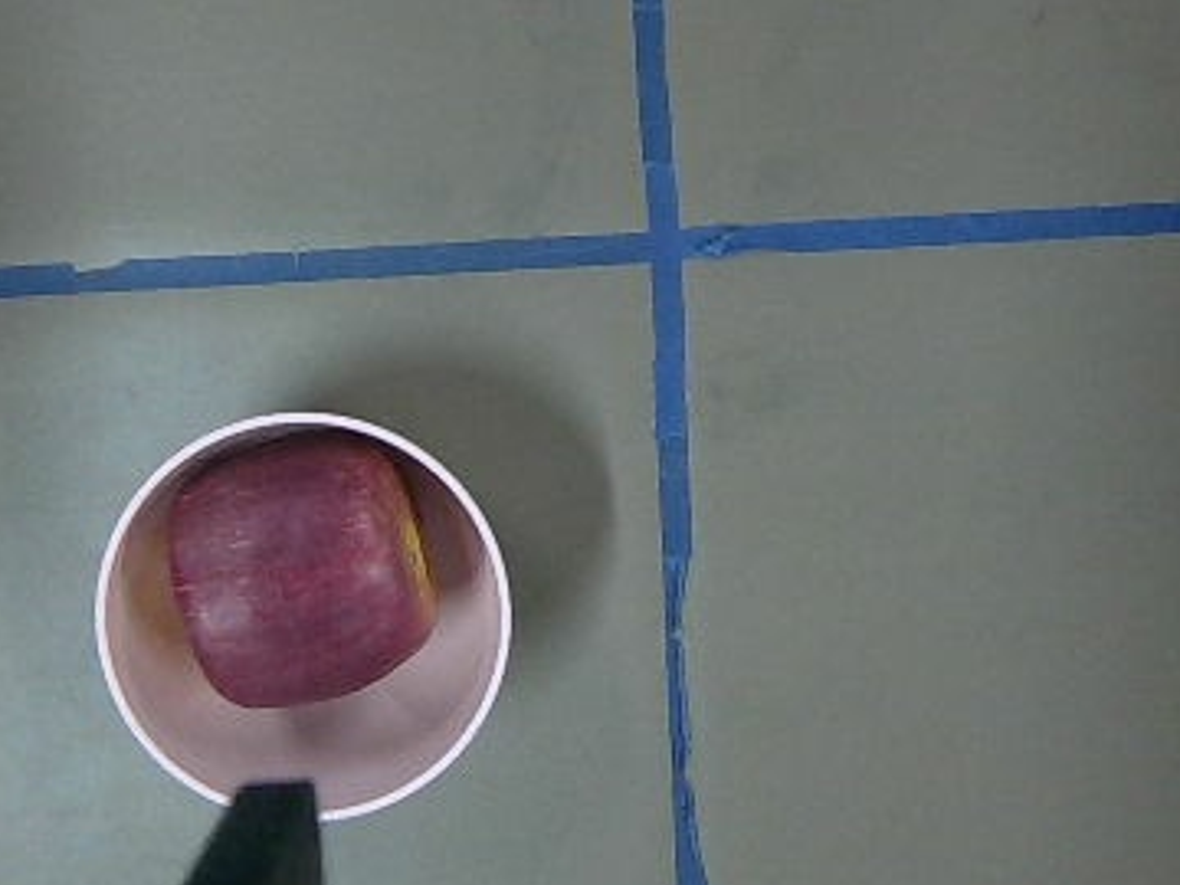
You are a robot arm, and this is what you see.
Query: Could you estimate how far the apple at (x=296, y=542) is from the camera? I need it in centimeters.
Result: 44.4
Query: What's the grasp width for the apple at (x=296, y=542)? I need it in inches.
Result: 2.8
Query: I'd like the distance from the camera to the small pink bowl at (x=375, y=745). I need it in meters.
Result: 0.468
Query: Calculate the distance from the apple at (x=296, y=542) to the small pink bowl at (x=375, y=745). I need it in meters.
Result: 0.073
